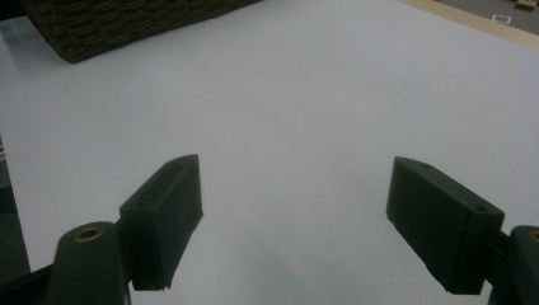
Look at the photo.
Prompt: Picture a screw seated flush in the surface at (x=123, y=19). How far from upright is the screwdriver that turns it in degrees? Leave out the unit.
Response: 85

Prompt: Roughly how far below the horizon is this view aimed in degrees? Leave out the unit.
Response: 51

